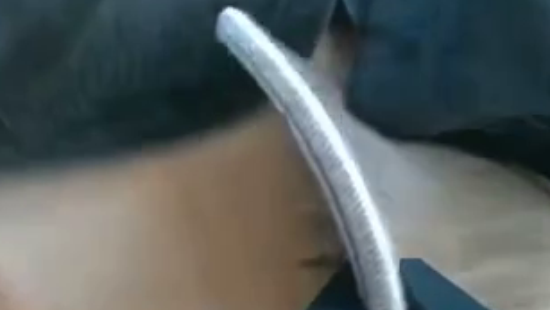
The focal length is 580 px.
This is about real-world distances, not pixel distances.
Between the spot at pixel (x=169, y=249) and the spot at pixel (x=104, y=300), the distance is 2.4 centimetres.
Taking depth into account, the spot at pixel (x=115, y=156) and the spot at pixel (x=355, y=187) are 12.5 centimetres apart.
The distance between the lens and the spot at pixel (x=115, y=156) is 19.3 centimetres.
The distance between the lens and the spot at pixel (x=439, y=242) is 20.1 centimetres.
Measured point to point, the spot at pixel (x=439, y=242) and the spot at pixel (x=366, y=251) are 12.9 centimetres apart.
